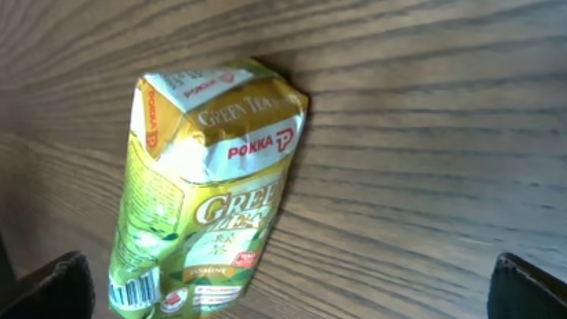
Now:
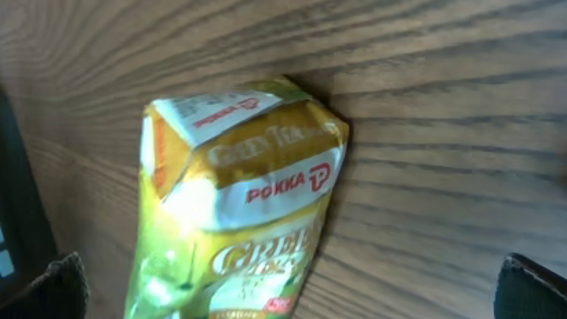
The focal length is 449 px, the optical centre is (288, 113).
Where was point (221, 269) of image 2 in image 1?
[203, 220]
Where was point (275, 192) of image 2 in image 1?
[250, 151]
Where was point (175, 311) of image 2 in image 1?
[156, 265]
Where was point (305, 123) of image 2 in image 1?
[272, 95]
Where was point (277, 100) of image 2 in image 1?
[250, 75]
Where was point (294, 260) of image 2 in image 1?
[261, 214]
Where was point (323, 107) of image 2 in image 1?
[286, 82]
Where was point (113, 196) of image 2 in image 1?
[74, 180]
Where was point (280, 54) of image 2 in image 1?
[248, 38]
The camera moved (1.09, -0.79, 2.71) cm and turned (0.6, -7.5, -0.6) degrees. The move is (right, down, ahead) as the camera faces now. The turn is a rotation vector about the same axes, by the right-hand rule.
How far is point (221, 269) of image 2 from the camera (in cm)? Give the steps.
Same point in image 1: (203, 220)
Lens distortion: small
With the camera's turn undone = (203, 220) rotated by (-0.6, 7.5, 0.6) degrees = (261, 223)
Shift in y = 223 − 269 = -46 px
Pixels from centre = 223 − 113 = 110 px
Depth = (focal length × move down − pixels from centre × move ahead) ÷ shift = (449 × (-0.79) − 110 × 2.71) ÷ (-46) = (-354.71 − 298.1) ÷ (-46) = -652.81 ÷ (-46) = 14.2 cm
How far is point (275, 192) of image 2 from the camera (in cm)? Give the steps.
Same point in image 1: (250, 151)
Lens distortion: small
With the camera's turn undone = (250, 151) rotated by (-0.6, 7.5, 0.6) degrees = (308, 156)
Shift in y = 156 − 192 = -36 px
Pixels from centre = 156 − 113 = 43 px
Depth = (focal length × move down − pixels from centre × move ahead) ÷ shift = (449 × (-0.79) − 43 × 2.71) ÷ (-36) = (-354.71 − 116.53) ÷ (-36) = -471.24 ÷ (-36) = 13.1 cm
